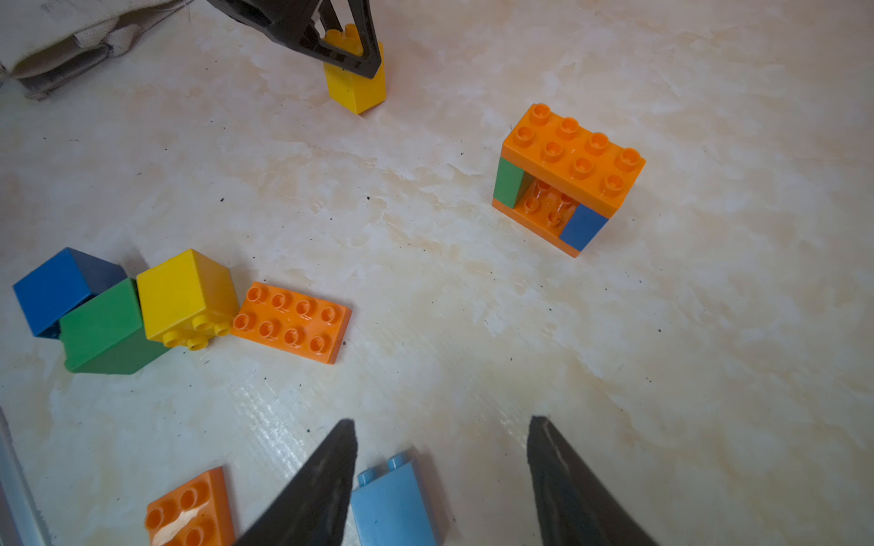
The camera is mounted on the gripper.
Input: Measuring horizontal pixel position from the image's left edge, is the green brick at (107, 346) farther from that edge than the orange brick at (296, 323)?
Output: no
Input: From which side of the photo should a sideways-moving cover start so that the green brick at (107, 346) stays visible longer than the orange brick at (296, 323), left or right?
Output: right
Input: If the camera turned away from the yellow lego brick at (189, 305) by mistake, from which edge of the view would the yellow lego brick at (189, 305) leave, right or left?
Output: left
